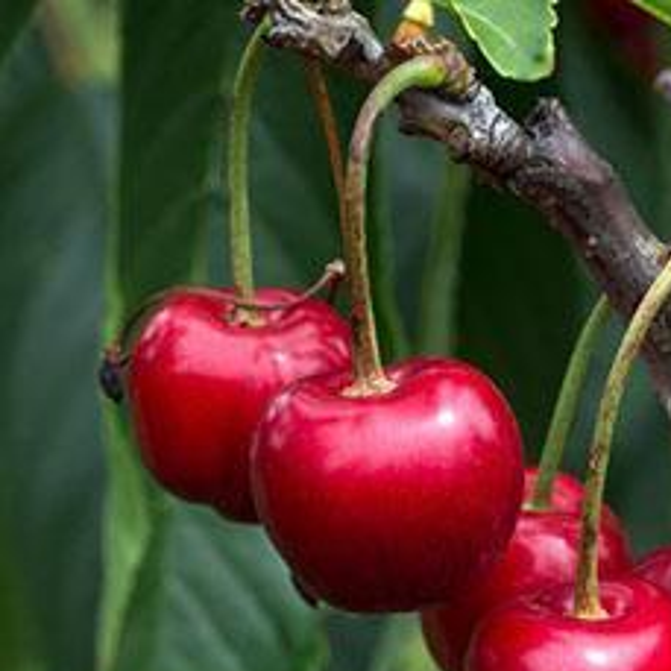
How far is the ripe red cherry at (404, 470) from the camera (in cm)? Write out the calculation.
Opposite edges: (251, 485), (524, 485)
Actual size ≈ 2.5 cm
Size in pixels = 524 - 251 = 273 px
Focal length ≈ 7200 px
Distance = focal length * actual size / size in pixels = 7200 * 2.5 / 273 = 65.9 cm
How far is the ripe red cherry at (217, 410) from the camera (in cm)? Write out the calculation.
Opposite edges: (232, 289), (233, 521)
Actual size ≈ 2.2 cm
Size in pixels = sqrt((233 - 232)^2 + (521 - 289)^2) = 232 px
Distance = focal length * actual size / size in pixels = 7200 * 2.2 / 232 = 68.3 cm
